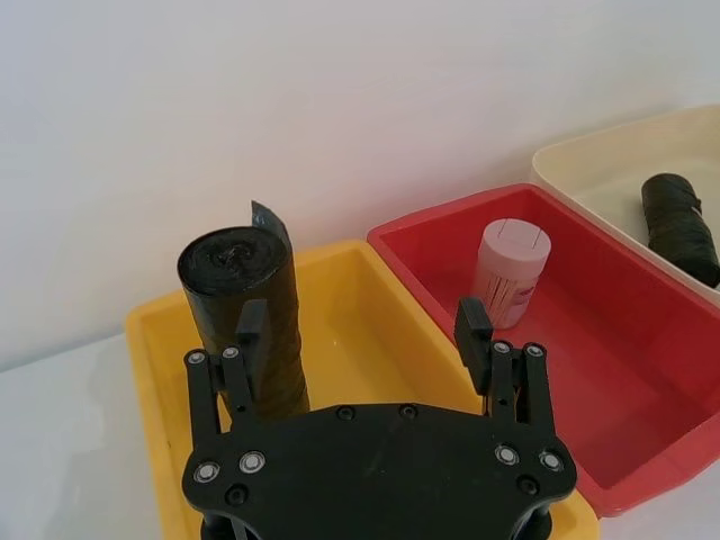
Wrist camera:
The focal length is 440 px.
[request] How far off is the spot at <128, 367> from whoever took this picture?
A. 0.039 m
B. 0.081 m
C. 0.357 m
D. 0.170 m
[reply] C. 0.357 m
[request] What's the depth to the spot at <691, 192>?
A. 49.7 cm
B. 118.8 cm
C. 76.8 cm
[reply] A. 49.7 cm
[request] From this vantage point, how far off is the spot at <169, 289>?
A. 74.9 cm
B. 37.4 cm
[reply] B. 37.4 cm
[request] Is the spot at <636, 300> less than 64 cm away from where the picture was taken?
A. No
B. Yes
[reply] B. Yes
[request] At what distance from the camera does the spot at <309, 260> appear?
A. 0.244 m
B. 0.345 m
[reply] B. 0.345 m
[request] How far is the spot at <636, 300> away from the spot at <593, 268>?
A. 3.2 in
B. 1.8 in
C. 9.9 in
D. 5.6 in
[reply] B. 1.8 in
